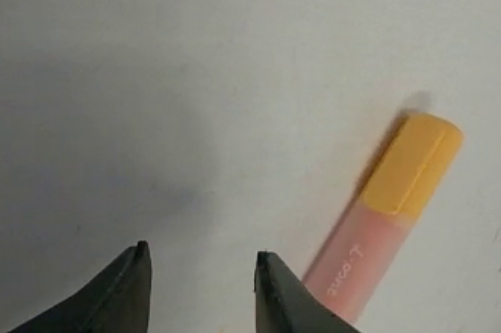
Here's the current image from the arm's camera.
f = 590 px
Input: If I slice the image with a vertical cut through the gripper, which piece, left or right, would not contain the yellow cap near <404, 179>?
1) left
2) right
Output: 1
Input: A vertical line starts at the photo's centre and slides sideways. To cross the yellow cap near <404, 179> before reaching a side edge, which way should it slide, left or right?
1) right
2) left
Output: 1
